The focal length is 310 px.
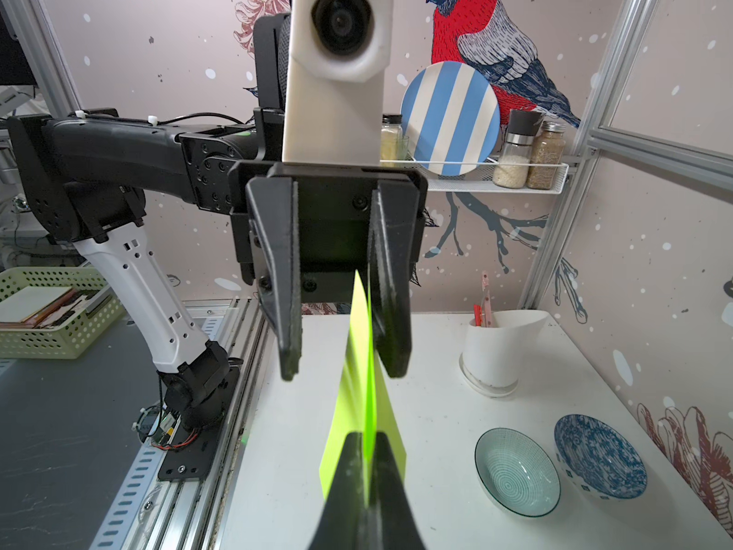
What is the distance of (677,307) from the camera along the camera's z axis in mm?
530

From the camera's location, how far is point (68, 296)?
735 millimetres

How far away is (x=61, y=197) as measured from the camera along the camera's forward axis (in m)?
0.308

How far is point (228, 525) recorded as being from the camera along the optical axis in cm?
42.0

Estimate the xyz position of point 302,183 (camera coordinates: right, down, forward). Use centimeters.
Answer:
(-3.0, -4.1, 14.5)

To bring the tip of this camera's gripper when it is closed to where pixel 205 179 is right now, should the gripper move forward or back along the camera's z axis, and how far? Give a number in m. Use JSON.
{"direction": "forward", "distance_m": 0.158}

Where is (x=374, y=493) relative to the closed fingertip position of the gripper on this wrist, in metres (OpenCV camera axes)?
(0.002, -0.003, -0.025)

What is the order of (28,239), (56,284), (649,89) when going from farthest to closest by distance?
(28,239), (56,284), (649,89)

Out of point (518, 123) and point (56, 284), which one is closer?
point (518, 123)

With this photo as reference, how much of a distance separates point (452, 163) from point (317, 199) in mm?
533

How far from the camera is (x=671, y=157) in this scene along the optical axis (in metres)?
0.491

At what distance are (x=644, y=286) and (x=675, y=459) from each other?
275 millimetres

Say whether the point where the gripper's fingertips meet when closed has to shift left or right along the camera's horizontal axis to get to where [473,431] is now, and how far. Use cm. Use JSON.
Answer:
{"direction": "right", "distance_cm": 18.7}

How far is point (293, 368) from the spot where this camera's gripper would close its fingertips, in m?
0.032

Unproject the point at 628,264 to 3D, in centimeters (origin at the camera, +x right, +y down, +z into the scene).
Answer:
(51.6, -1.9, 61.2)

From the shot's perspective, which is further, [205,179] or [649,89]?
[649,89]

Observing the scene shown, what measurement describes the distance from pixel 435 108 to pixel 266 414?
2.044 ft

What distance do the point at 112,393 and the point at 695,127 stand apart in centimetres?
107.9

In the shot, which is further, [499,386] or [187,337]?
[499,386]

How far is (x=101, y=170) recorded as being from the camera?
0.954 ft

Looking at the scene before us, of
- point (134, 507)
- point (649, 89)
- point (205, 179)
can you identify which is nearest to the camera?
point (205, 179)

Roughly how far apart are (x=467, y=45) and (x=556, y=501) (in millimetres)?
704

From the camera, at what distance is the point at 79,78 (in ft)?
1.800

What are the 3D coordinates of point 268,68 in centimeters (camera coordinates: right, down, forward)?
(-6.7, -13.2, 21.0)

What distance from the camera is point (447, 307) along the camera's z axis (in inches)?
34.72

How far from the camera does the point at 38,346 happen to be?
611 mm

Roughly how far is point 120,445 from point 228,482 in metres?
0.191
